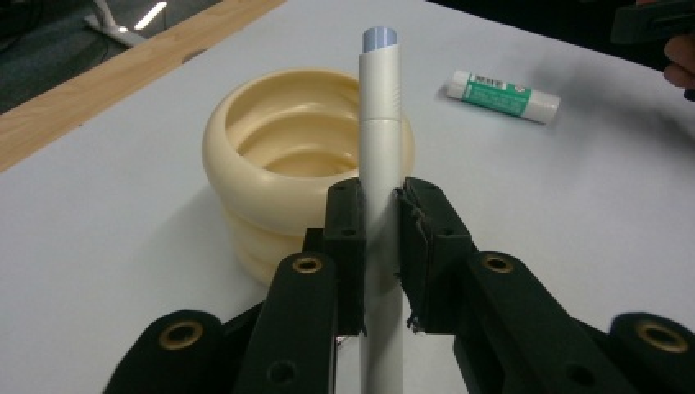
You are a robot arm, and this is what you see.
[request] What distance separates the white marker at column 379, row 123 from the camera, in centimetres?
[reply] 9.2 centimetres.
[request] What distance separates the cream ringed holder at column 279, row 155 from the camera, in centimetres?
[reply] 23.4 centimetres.
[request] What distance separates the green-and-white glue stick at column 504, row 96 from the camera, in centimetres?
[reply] 32.1 centimetres.
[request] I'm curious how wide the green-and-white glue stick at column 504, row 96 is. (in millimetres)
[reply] 24 millimetres.
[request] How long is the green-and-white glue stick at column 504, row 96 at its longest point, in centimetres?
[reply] 9.9 centimetres.
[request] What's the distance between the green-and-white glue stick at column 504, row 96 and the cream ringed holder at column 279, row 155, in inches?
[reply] 8.5 inches.
